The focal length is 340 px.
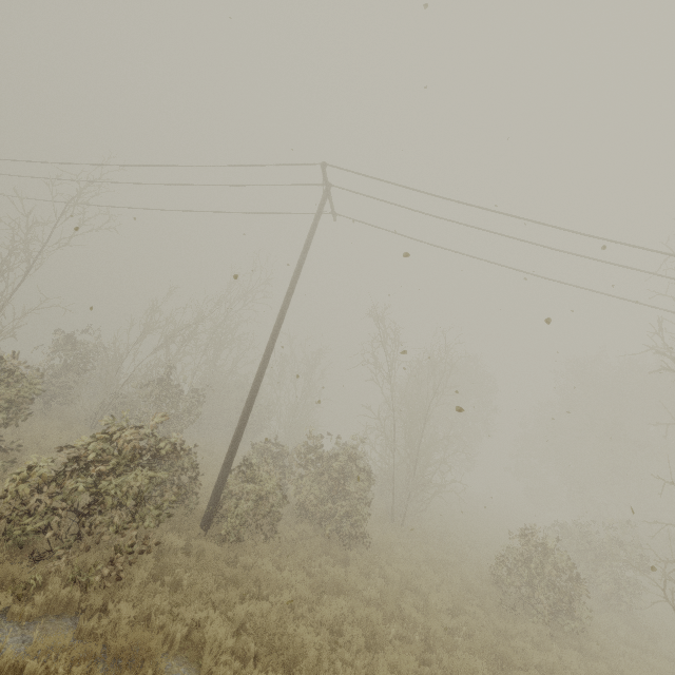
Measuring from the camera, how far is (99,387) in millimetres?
26078

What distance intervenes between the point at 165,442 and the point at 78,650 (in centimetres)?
449

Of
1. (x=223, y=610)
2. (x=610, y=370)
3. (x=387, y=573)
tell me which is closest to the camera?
(x=223, y=610)

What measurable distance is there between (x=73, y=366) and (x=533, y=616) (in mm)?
23029

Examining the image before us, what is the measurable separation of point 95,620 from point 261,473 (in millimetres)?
5175

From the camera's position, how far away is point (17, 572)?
18.0ft

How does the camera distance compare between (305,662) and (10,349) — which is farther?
(10,349)

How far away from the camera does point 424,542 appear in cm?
1569

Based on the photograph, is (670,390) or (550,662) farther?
(670,390)

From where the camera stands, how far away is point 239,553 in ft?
29.4

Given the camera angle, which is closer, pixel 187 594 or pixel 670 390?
pixel 187 594

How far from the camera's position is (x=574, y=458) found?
103 ft

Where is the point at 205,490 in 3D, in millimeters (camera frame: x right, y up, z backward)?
(-5135, -5954, -13094)

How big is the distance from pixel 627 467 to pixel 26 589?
34332 millimetres

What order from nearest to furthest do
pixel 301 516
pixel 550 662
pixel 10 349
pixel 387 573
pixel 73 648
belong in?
pixel 73 648
pixel 550 662
pixel 387 573
pixel 301 516
pixel 10 349

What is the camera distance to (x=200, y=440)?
22859 millimetres

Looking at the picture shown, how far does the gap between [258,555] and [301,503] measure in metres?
3.34

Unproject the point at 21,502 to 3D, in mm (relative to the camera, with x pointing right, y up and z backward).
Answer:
(-6263, -3273, -6691)

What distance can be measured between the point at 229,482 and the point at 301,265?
753 centimetres

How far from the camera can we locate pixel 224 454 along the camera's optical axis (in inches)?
806

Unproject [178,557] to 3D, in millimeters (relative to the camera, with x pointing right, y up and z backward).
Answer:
(-3557, -4927, -7562)

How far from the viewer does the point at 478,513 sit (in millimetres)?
28734

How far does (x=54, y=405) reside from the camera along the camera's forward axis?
63.7ft
